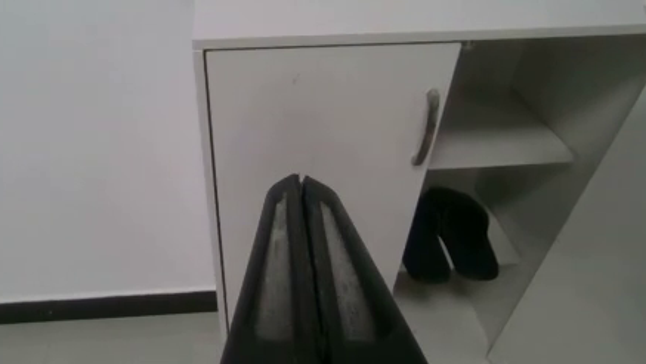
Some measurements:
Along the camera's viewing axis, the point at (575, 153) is 72.9 cm out.
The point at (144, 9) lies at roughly 68.5 cm from the camera.
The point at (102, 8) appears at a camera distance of 67.3 cm.
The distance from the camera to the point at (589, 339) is 78.5 cm.
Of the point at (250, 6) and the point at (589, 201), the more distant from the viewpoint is the point at (589, 201).
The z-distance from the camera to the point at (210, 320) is 109.7 cm.
